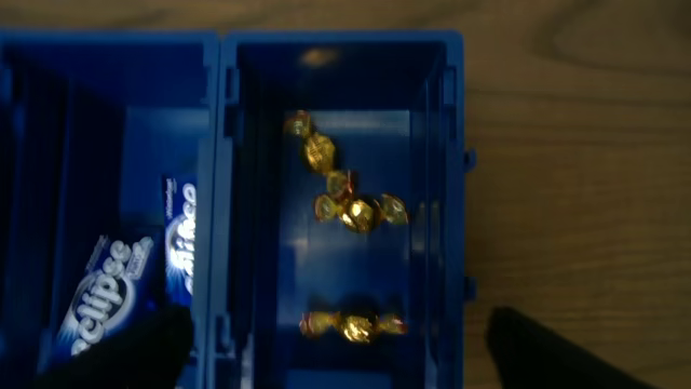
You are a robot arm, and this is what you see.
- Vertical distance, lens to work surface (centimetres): 22.2
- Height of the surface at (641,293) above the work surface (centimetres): 0.0
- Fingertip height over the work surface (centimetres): 12.1
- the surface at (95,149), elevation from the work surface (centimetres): 2.7
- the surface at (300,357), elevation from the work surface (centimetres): 1.7
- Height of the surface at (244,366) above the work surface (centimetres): 4.9
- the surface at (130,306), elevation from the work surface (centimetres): 4.1
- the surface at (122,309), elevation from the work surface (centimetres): 4.3
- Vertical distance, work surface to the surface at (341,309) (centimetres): 0.0
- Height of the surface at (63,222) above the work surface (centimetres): 4.5
